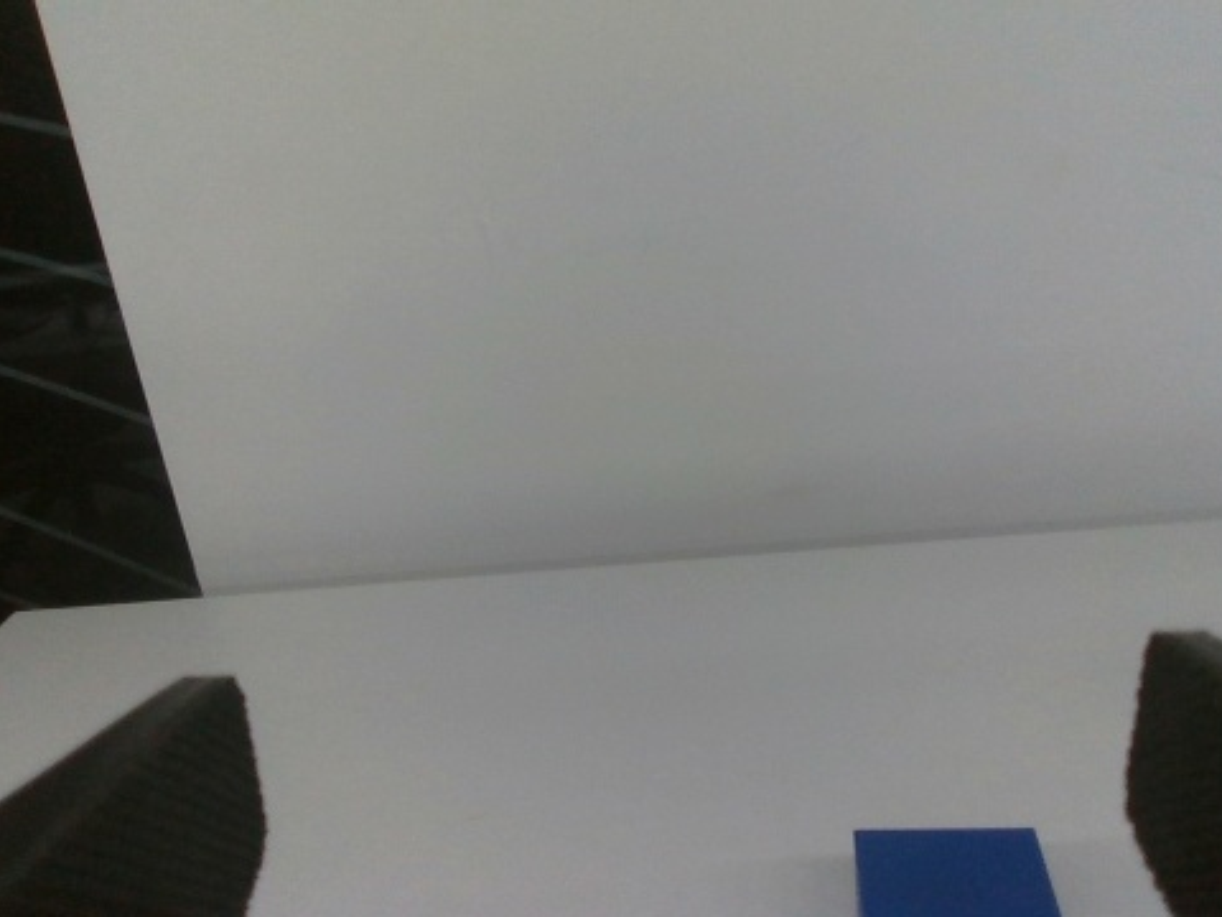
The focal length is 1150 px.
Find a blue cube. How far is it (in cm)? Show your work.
Pixel: (953, 874)
Edge pixels: (856, 872), (1047, 872)
Apparent size = 1047 - 856 = 191 px
True size ≈ 5.2 cm
Distance from the camera = focal length * true size / apparent size = 1150 * 5.2 / 191 = 31.3 cm
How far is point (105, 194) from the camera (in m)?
0.581
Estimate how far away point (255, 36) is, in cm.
55.2
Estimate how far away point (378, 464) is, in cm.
63.9
